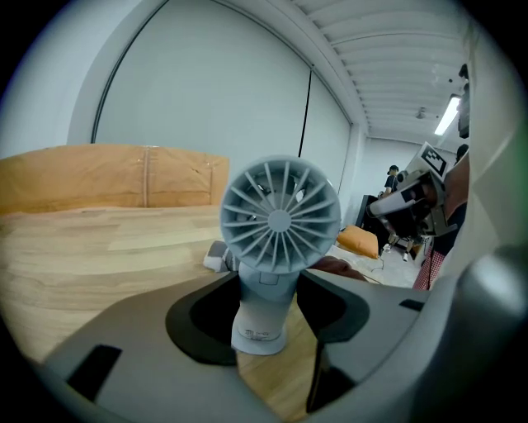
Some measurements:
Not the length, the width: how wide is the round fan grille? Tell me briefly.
Just about 6.7 cm.
